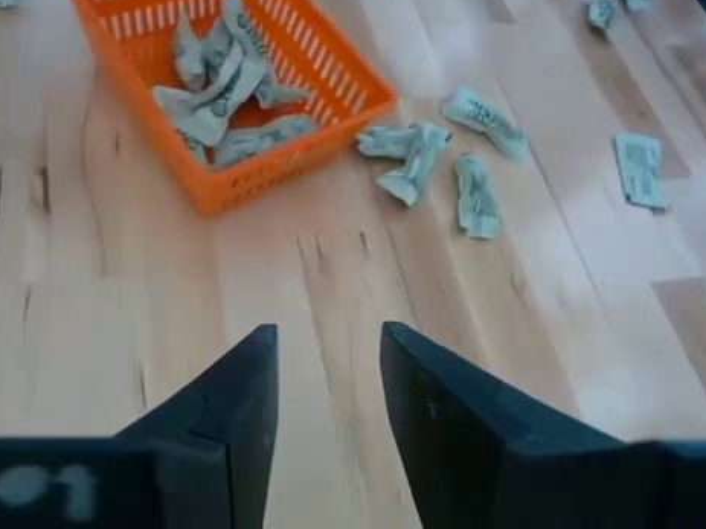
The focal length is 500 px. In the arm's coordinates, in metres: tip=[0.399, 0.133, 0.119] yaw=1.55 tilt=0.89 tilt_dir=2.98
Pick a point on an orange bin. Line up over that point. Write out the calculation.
Orange bin: pixel (128, 9)
Where the gripper would land: (266, 444)
Gap right in the image ≈ -0.089 m
Gap up in the image ≈ 0.223 m
Image right, in the arm's axes = (cos(yaw), sin(yaw)) = (cos(1.55), sin(1.55)) = (0.021, 1.000)
Image up, in the arm's axes = (-sin(yaw), cos(yaw)) = (-1.000, 0.021)
Move = gap right * image right + gap up * image up = -0.089 * (0.021, 1.000) + 0.223 * (-1.000, 0.021) = (-0.225, -0.084) m
Target = tip + move = (0.399, 0.133) + (-0.225, -0.084) = (0.174, 0.049) m
Length of the move = sqrt((-0.225)^2 + (-0.084)^2) = 0.240 m
Already lined up (within 0.02 m)? 0.240 >= 0.02, so no
